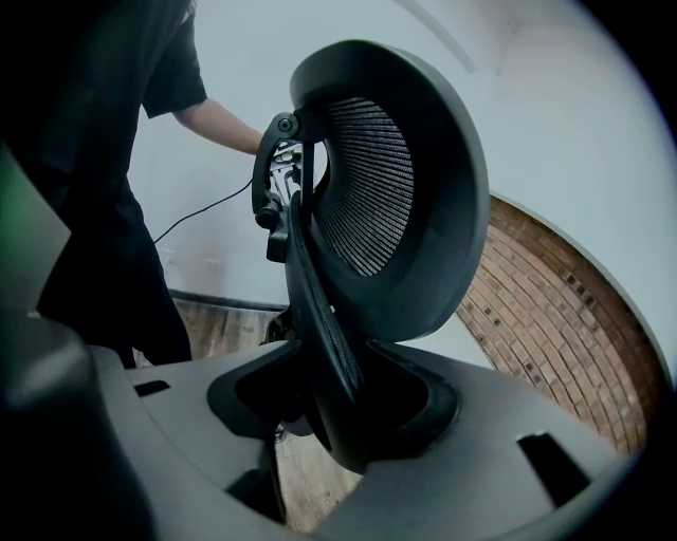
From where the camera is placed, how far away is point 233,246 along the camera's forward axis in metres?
0.81

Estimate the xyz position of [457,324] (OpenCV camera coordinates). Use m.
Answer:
(0.642, 0.311, 0.715)

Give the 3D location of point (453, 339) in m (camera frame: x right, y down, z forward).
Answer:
(0.523, 0.330, 0.597)

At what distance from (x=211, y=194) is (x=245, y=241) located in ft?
0.99

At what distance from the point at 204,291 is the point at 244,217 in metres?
0.61

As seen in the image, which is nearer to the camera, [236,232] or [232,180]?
[232,180]

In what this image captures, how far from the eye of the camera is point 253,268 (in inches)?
36.32

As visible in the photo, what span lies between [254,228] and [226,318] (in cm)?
67.6

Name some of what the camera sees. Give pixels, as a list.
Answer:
- backrest [391, 189]

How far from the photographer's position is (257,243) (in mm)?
837

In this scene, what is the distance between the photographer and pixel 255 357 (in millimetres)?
60

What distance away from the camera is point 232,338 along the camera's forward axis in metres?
0.88

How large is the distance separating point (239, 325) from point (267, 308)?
240mm

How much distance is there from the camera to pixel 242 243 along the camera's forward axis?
0.81m

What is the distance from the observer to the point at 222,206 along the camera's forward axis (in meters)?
0.67

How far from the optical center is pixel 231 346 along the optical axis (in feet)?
2.76

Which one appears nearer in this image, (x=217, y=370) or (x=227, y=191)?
(x=217, y=370)
